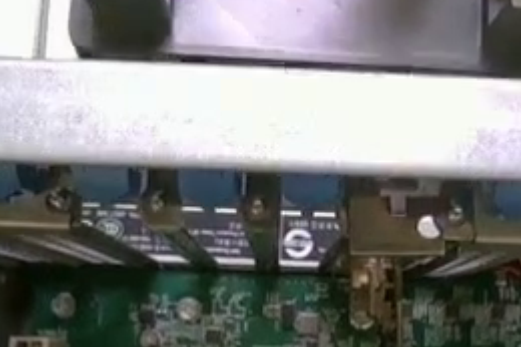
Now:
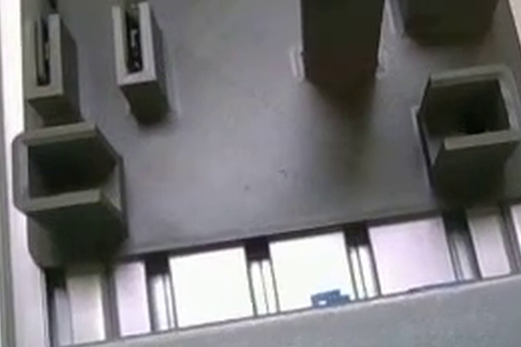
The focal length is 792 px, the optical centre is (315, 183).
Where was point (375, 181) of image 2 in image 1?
[427, 30]
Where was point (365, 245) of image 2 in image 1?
hidden
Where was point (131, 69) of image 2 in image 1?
out of view
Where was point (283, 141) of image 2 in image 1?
out of view
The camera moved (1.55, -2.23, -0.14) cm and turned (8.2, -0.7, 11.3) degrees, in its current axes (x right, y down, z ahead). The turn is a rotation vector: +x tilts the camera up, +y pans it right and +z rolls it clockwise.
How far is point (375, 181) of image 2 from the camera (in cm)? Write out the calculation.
Match in image 1: (427, 30)
Lens distortion: small
Without the rotation = (427, 30) rotated by (-8.2, 0.7, -11.3) degrees = (414, 125)
Shift in y = 125 - 181 = -56 px
Pixels from centre = 125 - 183 = -58 px
Depth = (focal length * move down - pixels from centre * move ahead) / shift = (792 * (-2.23) - (-58) * (-0.14)) / (-56) = (-1766.16 - 8.12) / (-56) = -1774.28 / (-56) = 31.7 cm
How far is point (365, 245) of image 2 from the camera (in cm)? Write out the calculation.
Match in image 1: hidden, so can't triangulate
Depth: about 30.9 cm
